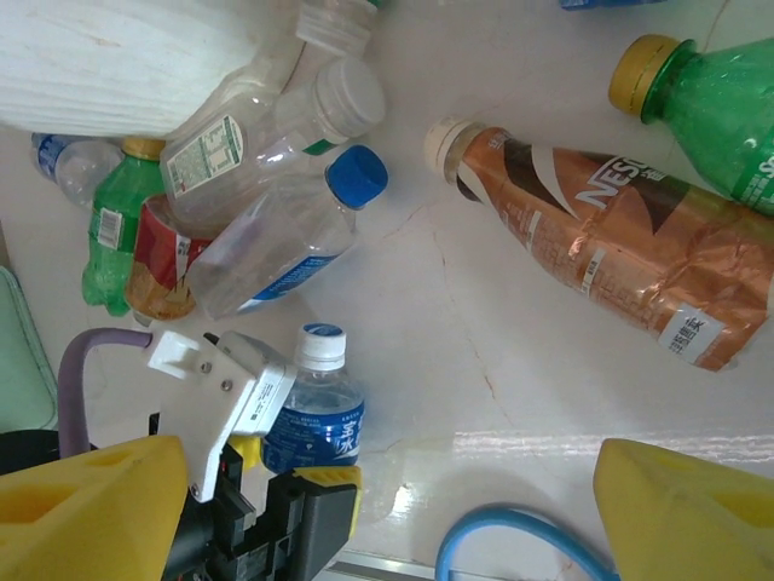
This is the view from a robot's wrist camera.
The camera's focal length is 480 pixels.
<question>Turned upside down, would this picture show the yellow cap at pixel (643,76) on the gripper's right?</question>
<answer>no</answer>
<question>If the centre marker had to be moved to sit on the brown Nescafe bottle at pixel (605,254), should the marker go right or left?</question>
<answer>right</answer>
